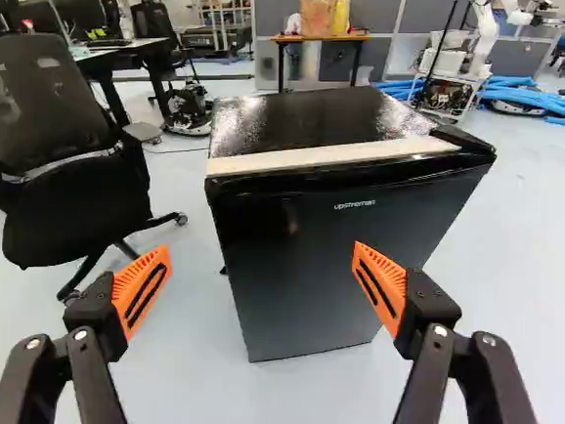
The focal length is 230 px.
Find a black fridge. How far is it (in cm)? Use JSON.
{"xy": [316, 172], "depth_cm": 35.5}
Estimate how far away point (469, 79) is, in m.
2.099
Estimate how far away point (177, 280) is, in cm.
112.9
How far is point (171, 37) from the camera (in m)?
2.341
